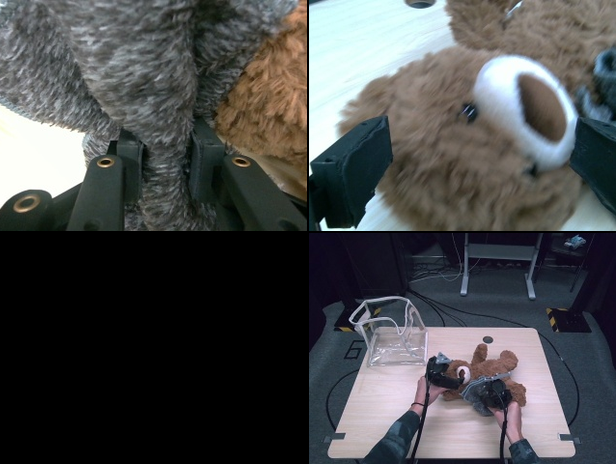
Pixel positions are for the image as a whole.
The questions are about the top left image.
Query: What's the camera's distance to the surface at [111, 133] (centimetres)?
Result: 10.9
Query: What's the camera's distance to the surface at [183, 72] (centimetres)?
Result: 7.2
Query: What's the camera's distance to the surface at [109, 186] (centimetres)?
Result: 5.9
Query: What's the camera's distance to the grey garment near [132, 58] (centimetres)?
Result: 6.5
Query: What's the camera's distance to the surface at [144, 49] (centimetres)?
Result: 6.5
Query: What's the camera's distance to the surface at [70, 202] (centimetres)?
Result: 6.4
